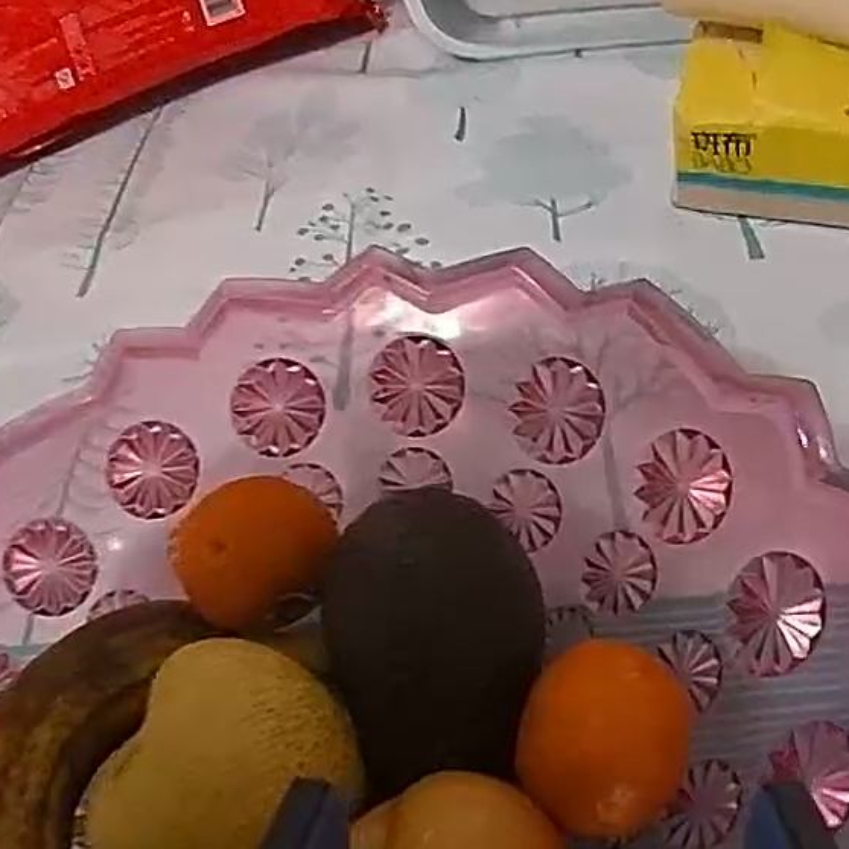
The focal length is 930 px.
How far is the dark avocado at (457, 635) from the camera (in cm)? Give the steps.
Physical size ≈ 5.5 cm
Edge pixels: (322, 658), (548, 621)
Size in pixels = sqrt((548 - 322)^2 + (658 - 621)^2) = 229 px
Depth = focal length * physical size / size in pixels = 930 * 5.5 / 229 = 22.3 cm
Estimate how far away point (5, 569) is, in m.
0.238
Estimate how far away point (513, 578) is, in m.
0.222
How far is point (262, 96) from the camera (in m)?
0.462
